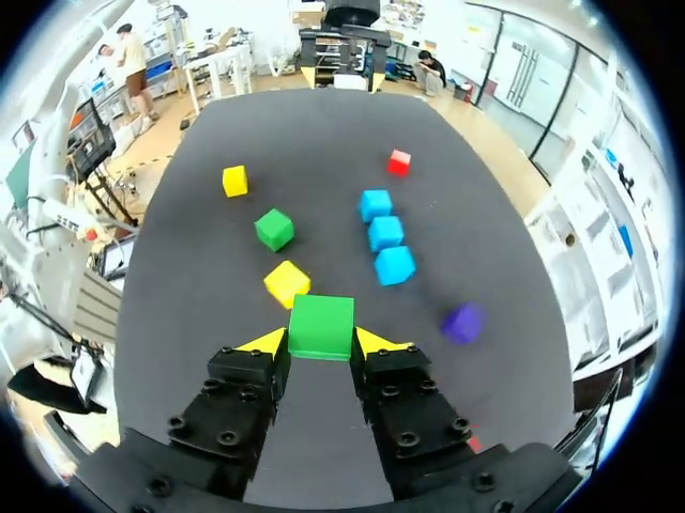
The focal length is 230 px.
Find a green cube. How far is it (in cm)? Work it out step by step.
Pixel: (321, 325)
Endpoints: (289, 325), (353, 330)
Apparent size = sqrt((353 - 289)^2 + (330 - 325)^2) = 64 px
Real size: about 3.0 cm
Distance from the camera = focal length * real size / apparent size = 230 * 3.0 / 64 = 10.8 cm
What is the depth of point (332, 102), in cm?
48.6
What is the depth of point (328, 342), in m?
0.096
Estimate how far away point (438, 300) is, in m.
0.233
